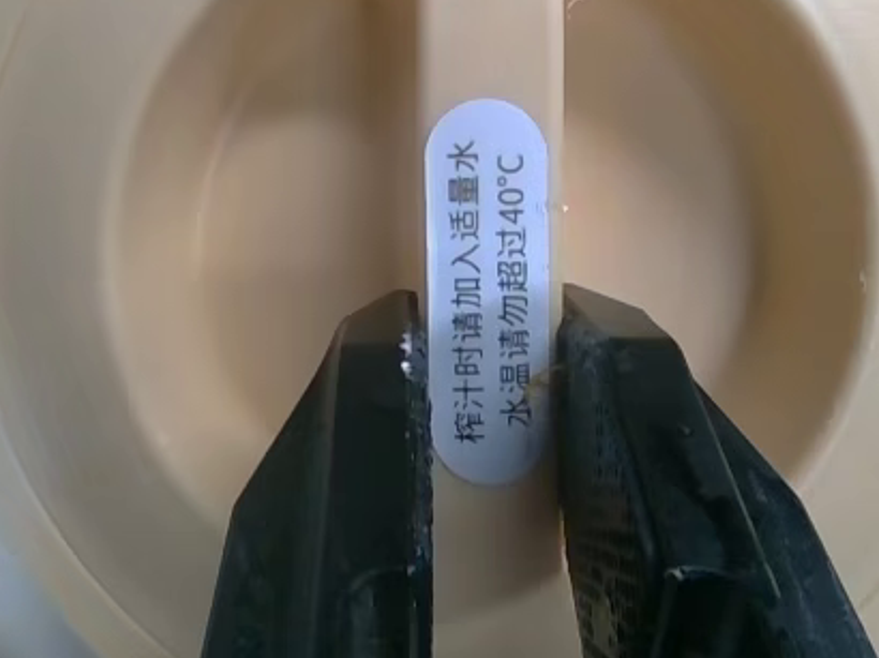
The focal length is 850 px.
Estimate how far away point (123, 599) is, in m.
0.10
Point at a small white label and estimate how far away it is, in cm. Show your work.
Location: (485, 151)
Endpoints: (485, 99), (492, 483)
Size in pixels = √((492 - 485)² + (483 - 99)²) = 384 px
Actual size ≈ 4.2 cm
Distance from the camera = focal length × actual size / size in pixels = 850 × 4.2 / 384 = 9.3 cm
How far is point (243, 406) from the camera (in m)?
0.11
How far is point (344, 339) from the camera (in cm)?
8.3
